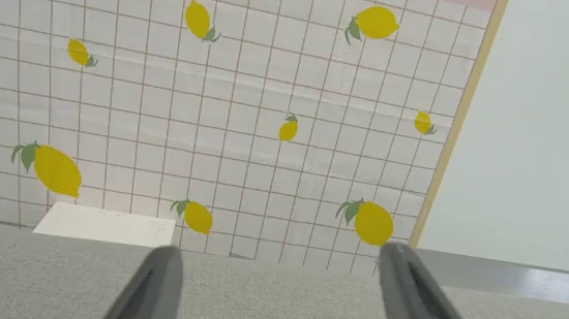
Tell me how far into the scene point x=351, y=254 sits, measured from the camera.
101.9 centimetres
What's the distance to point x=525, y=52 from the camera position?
109.5 centimetres
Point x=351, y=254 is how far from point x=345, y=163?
19.6 centimetres
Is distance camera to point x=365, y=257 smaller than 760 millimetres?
no
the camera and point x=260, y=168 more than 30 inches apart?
yes
